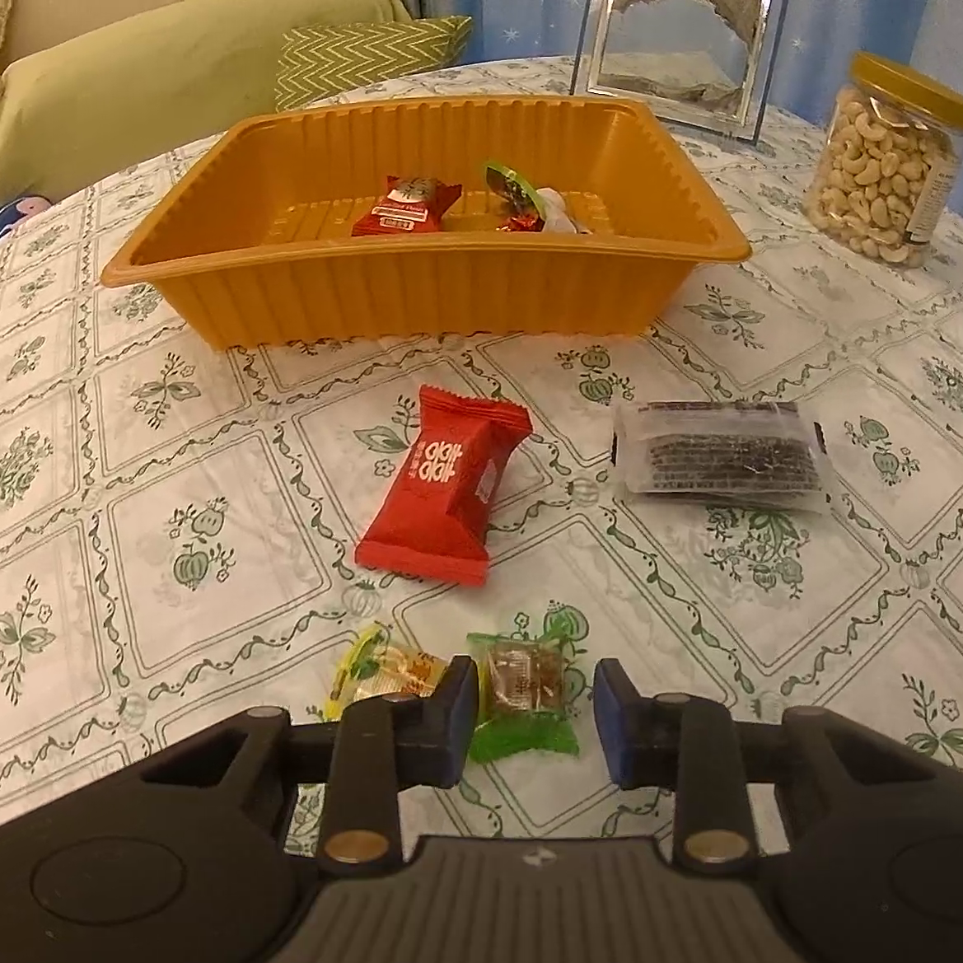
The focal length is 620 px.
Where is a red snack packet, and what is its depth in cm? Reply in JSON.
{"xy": [441, 487], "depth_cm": 18.7}
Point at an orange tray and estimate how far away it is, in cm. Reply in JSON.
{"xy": [422, 288], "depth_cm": 23.7}
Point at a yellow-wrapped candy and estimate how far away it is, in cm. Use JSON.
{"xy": [384, 672], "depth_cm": 16.7}
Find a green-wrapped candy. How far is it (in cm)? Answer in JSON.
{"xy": [524, 697], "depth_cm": 14.4}
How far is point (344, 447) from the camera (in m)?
0.23
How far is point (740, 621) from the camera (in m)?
0.19
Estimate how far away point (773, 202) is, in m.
0.39
